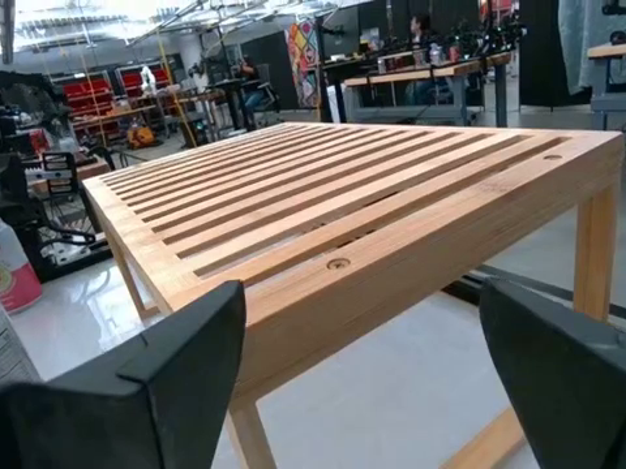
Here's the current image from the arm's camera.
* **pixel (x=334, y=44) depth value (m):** 3.01
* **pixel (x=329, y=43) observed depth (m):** 3.01
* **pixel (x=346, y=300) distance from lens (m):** 0.15
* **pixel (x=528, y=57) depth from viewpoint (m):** 3.08
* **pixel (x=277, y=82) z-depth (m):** 3.60
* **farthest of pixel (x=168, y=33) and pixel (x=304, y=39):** pixel (x=168, y=33)
